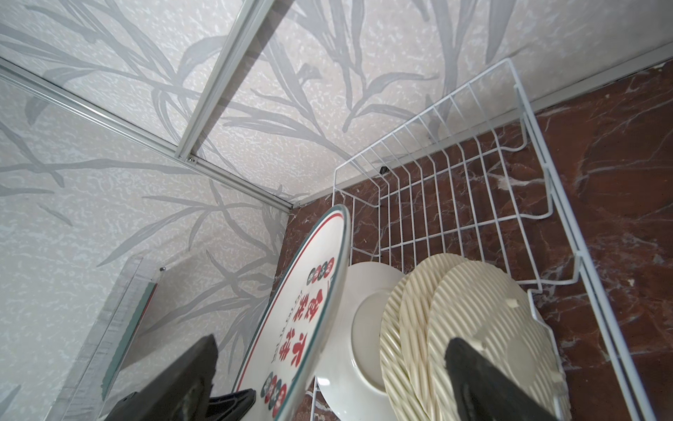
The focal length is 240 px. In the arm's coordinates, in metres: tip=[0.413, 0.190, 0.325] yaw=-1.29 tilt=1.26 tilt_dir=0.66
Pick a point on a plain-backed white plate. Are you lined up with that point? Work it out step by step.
Plain-backed white plate: pixel (364, 327)
Spot straight below the gripper: (544, 380)
Offset right in the image ≈ -0.142 m
Offset up in the image ≈ 0.052 m
Image right, in the arm's axes = (cos(yaw), sin(yaw)) = (cos(-1.29), sin(-1.29)) = (0.277, -0.961)
Image up, in the arm's axes = (-sin(yaw), cos(yaw)) = (0.961, 0.277)
Move = offset right × image right + offset up × image up = -0.142 × (0.277, -0.961) + 0.052 × (0.961, 0.277) = (0.011, 0.151) m
New position = tip + move = (0.413, 0.190) + (0.011, 0.151) = (0.424, 0.341) m
Length of the move = √(0.011² + 0.151²) = 0.151 m
Lined up (within 0.02 m)? 0.151 ≥ 0.02, so no
